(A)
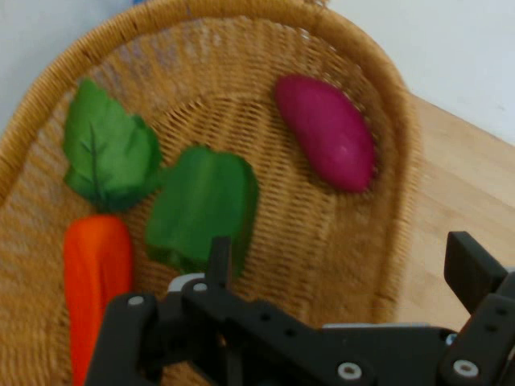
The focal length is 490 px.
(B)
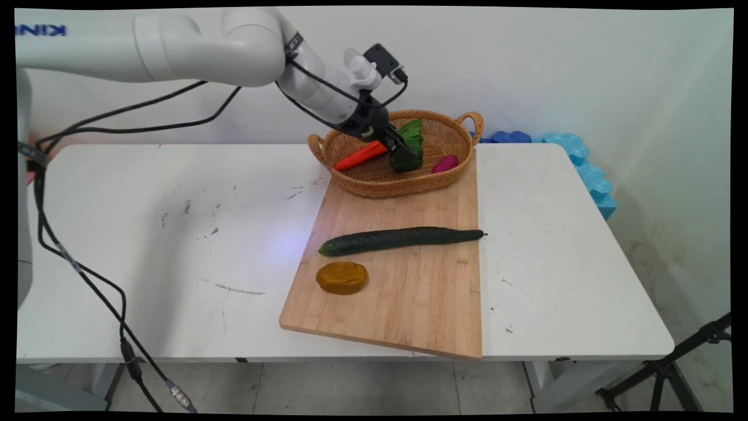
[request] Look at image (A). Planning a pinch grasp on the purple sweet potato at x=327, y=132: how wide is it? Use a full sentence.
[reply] The real width of the purple sweet potato at x=327, y=132 is roughly 47 mm.
